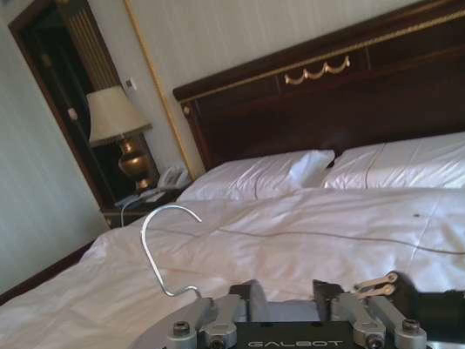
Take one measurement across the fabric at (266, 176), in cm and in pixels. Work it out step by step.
Real size ≈ 77.4 cm
Edge pixels: (187, 189), (324, 168)
Size in pixels = √((324 − 187)² + (189 − 168)²) = 139 px
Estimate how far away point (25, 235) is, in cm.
307.2
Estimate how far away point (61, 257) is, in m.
3.306
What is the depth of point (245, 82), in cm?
188.8
